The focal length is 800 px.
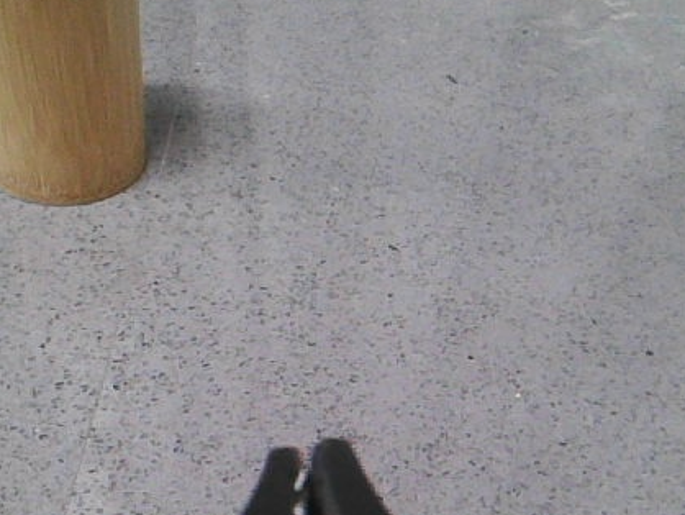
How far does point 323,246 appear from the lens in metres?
0.394

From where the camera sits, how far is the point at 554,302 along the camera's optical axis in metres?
0.384

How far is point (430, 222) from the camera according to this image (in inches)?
16.46

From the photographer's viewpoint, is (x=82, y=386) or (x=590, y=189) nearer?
(x=82, y=386)

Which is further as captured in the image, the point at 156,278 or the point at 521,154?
the point at 521,154

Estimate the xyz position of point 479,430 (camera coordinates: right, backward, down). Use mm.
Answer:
(55, -323, 69)

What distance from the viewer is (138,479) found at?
287mm

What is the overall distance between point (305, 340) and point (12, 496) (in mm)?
131

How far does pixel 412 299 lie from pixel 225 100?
0.184m

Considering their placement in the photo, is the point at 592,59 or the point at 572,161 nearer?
the point at 572,161

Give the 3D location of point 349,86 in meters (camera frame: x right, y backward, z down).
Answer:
(0.004, -0.508, -0.107)

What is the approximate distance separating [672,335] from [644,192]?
110 mm

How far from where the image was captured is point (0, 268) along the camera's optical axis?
1.164 feet

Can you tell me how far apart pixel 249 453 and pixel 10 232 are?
0.164m

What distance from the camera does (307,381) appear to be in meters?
0.330

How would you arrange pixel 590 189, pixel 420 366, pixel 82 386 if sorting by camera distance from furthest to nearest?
pixel 590 189 → pixel 420 366 → pixel 82 386

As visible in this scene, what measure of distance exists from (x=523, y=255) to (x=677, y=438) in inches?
4.51

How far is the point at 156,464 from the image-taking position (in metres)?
0.292

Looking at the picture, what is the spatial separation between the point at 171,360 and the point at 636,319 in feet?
0.702

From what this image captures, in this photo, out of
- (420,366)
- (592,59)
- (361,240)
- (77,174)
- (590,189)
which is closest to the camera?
(420,366)

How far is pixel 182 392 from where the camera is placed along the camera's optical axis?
0.318 meters

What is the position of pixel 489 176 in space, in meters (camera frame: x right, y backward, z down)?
(0.081, -0.454, -0.045)

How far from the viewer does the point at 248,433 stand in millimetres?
308
